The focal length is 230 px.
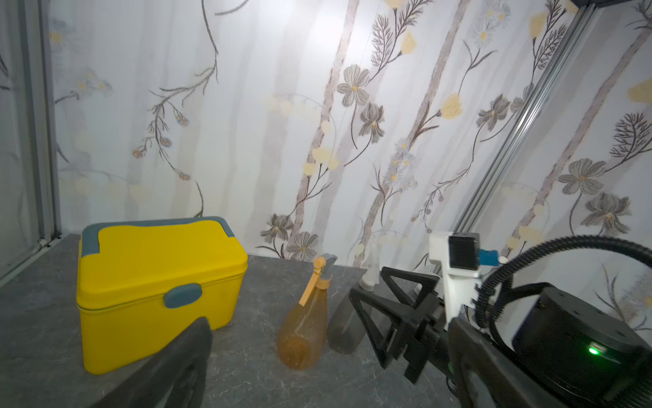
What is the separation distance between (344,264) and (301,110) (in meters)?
0.469

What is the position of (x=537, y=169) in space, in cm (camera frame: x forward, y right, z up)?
(71.5, 64.8, 9.6)

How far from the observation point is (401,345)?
0.719 ft

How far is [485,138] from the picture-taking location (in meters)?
0.785

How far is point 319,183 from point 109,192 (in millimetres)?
499

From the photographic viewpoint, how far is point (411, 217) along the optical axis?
0.830m

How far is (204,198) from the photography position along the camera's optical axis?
593 mm

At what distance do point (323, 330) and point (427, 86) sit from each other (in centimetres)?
65.0

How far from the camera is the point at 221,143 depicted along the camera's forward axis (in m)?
0.557

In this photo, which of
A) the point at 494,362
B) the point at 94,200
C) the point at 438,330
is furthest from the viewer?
the point at 94,200

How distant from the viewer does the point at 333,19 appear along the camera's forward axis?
53.2 centimetres

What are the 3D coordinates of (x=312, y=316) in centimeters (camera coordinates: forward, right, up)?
(38.5, -3.2, -18.1)

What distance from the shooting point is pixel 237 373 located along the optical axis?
0.374 metres

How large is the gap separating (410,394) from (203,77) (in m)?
0.755

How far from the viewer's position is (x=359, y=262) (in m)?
0.816

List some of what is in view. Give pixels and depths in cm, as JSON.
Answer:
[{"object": "grey bottle", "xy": [340, 328], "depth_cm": 47.8}]

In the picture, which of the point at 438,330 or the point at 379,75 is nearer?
the point at 438,330

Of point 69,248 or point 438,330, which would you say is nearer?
point 438,330
